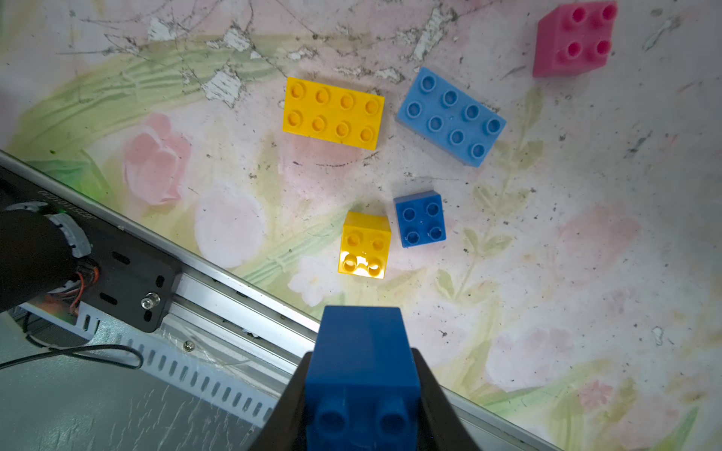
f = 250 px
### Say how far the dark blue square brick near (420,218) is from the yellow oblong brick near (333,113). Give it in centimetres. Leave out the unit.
8.8

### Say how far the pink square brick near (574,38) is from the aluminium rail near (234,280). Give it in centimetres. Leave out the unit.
28.5

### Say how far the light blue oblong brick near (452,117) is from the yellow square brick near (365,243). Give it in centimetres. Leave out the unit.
9.3

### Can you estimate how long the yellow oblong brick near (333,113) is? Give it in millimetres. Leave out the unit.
63

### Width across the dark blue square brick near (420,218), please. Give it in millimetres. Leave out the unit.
32

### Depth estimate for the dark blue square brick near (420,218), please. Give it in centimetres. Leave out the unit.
17.8

